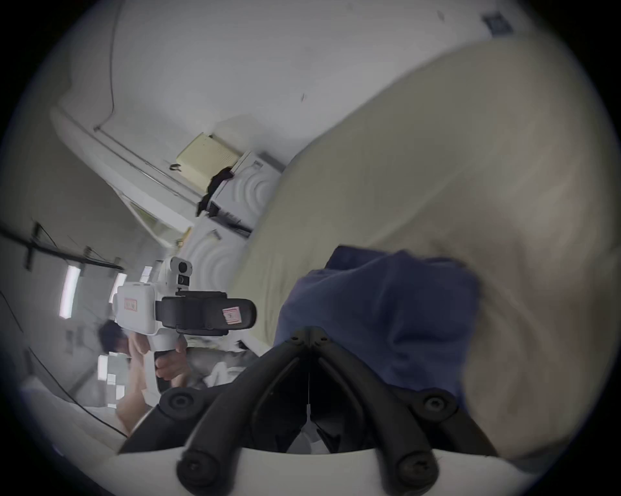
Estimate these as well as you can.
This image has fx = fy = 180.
The surface at (210,113) — depth (cm)? Digits only. -> 112.8
Which is at less depth: the surface at (322,201) or the surface at (332,366)? -> surface at (332,366)
From the viewpoint of this shot, is the surface at (310,255) under 89cm away? Return a boolean. -> true
Identify the one closer to the camera: the surface at (337,371) or the surface at (300,333). -> surface at (337,371)
